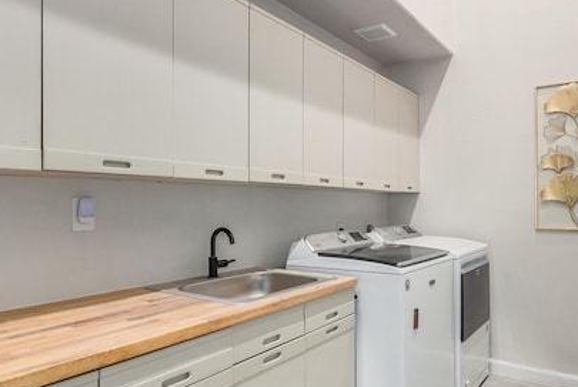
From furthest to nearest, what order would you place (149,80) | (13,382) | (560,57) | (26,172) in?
(560,57), (149,80), (26,172), (13,382)

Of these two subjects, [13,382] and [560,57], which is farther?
[560,57]

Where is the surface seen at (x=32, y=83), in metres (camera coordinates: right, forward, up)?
(-0.68, 1.23, 0.29)

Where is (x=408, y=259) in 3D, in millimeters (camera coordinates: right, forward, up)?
(608, 2065, -331)

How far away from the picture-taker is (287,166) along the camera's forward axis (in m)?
2.03

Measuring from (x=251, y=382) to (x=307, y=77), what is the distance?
1437 millimetres

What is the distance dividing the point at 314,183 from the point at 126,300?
1036 mm

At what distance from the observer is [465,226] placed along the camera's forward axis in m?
3.12

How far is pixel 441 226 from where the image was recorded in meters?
3.25

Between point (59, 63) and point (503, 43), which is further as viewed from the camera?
point (503, 43)

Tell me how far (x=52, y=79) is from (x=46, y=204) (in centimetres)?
49

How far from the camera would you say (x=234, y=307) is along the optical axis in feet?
4.71

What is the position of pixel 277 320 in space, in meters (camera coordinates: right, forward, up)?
(-0.04, 1.54, -0.46)

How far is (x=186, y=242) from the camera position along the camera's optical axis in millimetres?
2014

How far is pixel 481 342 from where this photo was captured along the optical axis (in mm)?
2766

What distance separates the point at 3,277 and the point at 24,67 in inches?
26.8

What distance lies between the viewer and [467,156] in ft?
10.3

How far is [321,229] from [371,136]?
697 mm

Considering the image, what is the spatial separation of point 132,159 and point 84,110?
0.19 meters

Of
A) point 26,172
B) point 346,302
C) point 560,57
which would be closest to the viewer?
point 26,172

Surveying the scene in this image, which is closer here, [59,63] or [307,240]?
[59,63]

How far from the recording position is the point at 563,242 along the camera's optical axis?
271 centimetres

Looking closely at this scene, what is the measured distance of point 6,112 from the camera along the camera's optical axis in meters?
1.19
